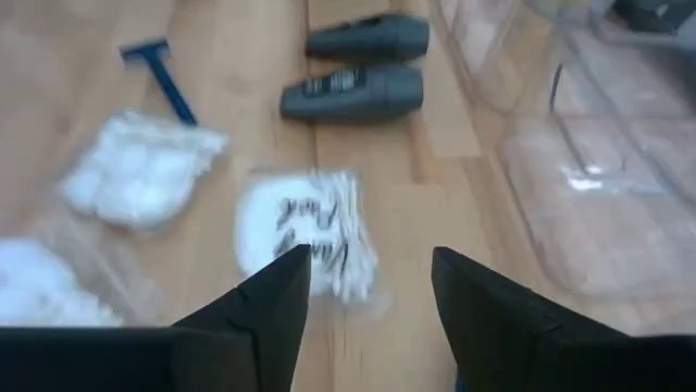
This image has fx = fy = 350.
(1) Depth to point (421, 306), please. I need it in centimeters. Format: JSON
Solution: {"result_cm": 21.2}
(2) what is distance of point (215, 236) to the camera
I need it in centimeters. Format: JSON
Solution: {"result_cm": 22.2}
(3) How much distance separates the camera from point (297, 346)? I need it in centimeters. Format: JSON
Solution: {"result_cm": 8.9}
(4) How far away does point (586, 24) sit from the point where this was shot? I need it in centimeters. Format: JSON
Solution: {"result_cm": 41.7}
(5) Estimate the camera's range to point (323, 344). I need it in centimeters. Format: JSON
Solution: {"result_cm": 19.5}
(6) point (641, 142) further from lens than point (218, 219)
Format: JSON
Solution: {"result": true}
(7) How distant is point (323, 344) from point (215, 236)? I need it in centimeters. Format: JSON
Solution: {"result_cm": 9.4}
